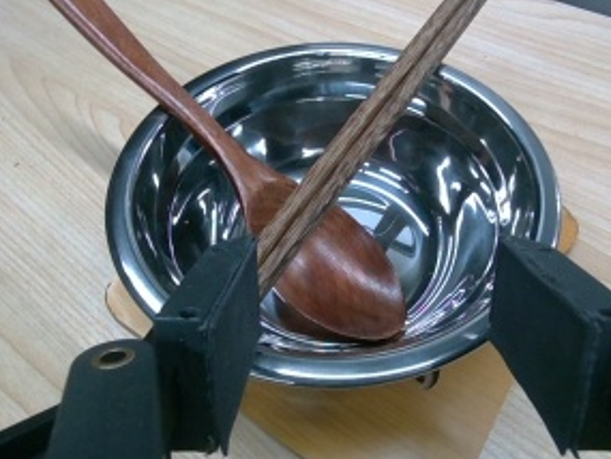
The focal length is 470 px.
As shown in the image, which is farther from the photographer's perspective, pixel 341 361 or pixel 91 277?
pixel 91 277

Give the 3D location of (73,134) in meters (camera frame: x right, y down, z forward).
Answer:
(-0.113, -0.046, 0.236)

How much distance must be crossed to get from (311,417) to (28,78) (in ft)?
0.79

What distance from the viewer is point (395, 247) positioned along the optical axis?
17.2cm

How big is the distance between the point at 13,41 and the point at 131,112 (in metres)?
0.11

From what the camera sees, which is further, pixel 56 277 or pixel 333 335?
pixel 56 277

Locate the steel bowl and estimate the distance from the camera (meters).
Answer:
(483,166), 0.156 meters

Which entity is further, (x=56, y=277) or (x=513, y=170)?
(x=56, y=277)

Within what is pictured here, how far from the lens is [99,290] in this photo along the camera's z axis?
0.594ft

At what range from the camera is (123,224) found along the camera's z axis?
0.441 feet

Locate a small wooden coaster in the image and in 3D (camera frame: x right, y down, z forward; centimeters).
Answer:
(389,434), at (2.6, 6.3, 13.9)

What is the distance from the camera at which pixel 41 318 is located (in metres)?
0.17

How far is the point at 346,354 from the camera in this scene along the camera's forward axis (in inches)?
4.30

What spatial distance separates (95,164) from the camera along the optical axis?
22.3 centimetres

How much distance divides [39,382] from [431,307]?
134mm

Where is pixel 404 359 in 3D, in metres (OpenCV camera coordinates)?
(0.023, 0.030, 0.105)

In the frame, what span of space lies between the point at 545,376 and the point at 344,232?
8.8 cm

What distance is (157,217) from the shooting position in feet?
0.48

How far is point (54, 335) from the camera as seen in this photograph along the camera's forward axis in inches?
6.72

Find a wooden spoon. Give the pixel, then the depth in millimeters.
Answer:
[335, 273], 149 millimeters
